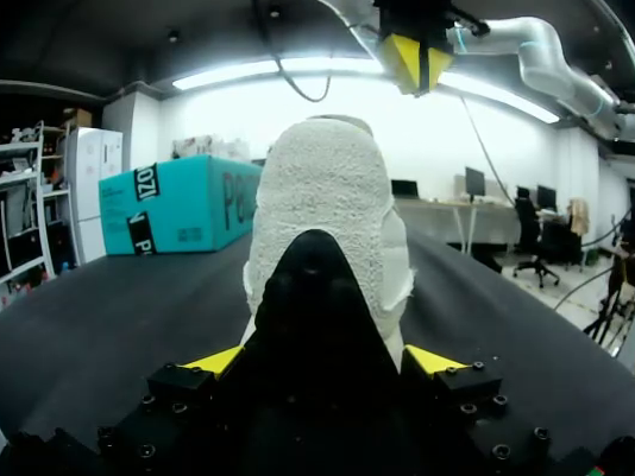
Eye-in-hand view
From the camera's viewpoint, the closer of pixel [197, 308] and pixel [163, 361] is pixel [163, 361].
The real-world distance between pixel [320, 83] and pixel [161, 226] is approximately 333 centimeters.
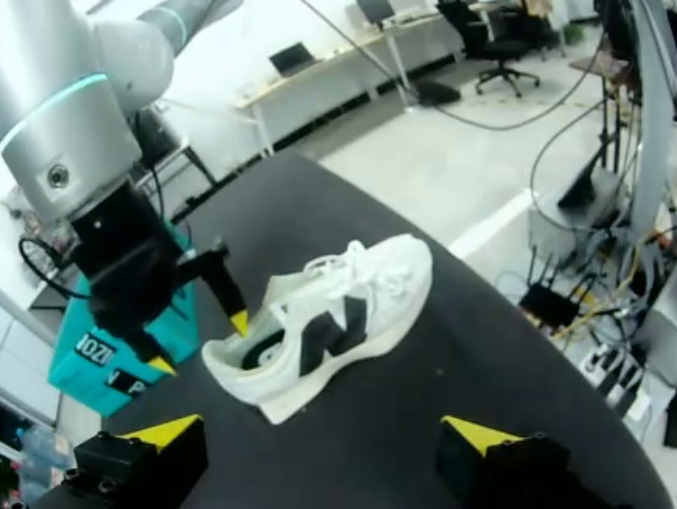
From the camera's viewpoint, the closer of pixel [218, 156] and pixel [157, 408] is pixel [157, 408].
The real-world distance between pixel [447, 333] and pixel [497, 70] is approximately 307 centimeters.
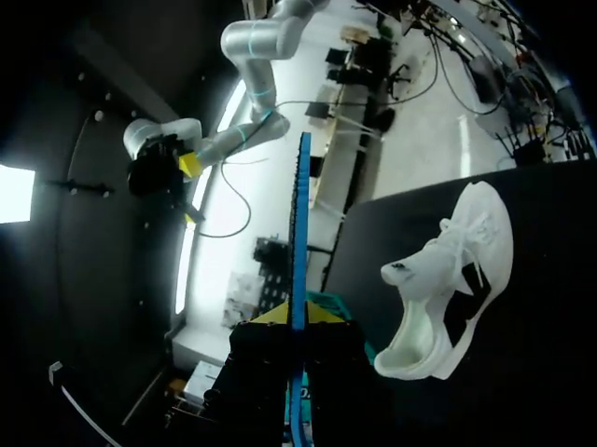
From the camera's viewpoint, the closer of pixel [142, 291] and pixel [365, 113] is pixel [142, 291].
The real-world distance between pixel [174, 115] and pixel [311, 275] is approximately 333 centimeters.
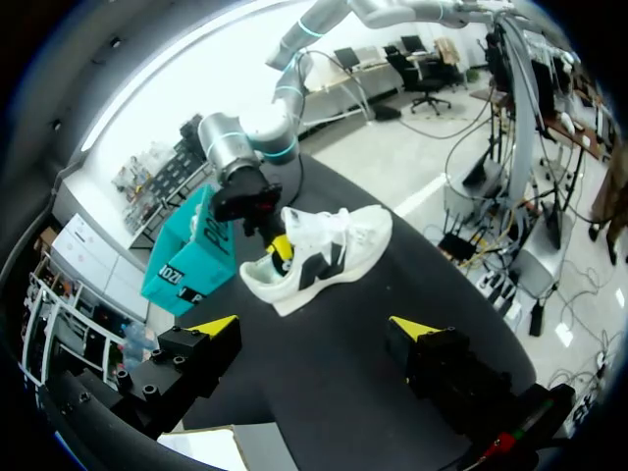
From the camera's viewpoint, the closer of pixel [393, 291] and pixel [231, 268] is pixel [393, 291].
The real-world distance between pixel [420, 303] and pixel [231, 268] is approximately 46 centimeters.
